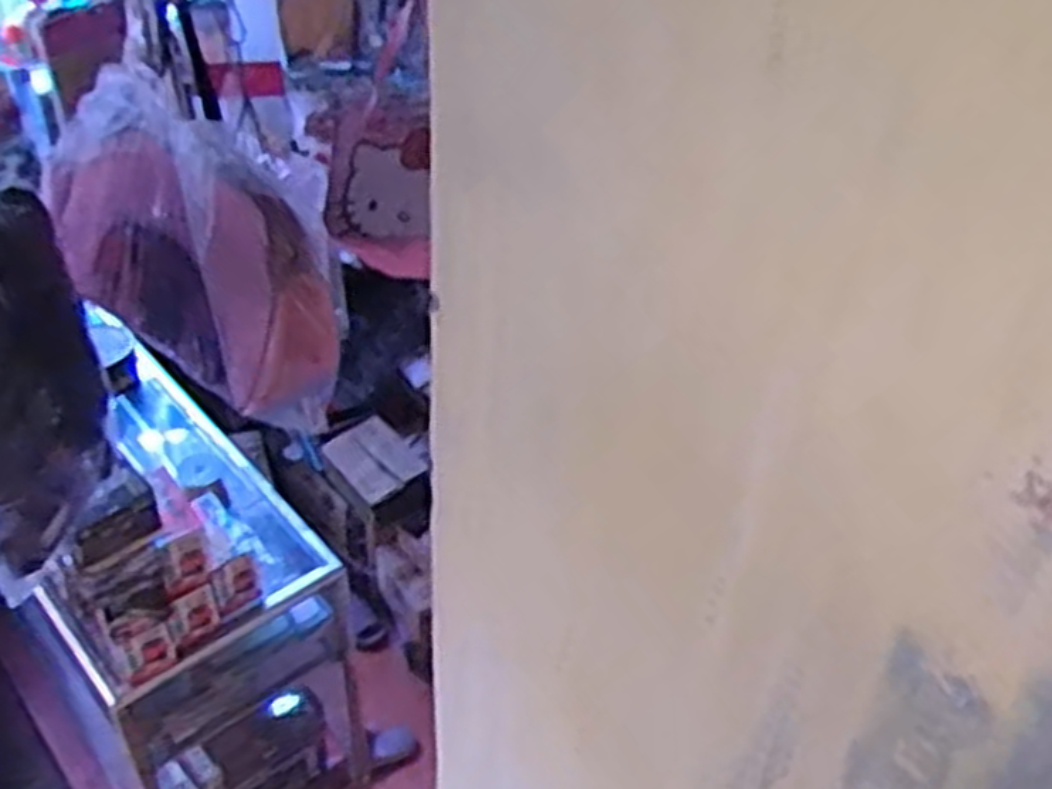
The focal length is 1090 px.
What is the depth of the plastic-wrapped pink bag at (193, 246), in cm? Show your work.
Edges: (52, 148), (338, 372)
Physical size ≈ 45.7 cm
Size in pixels = √((338 - 52)² + (372 - 148)²) = 363 px
Distance from the camera = focal length × physical size / size in pixels = 1090 × 45.7 / 363 = 137.2 cm
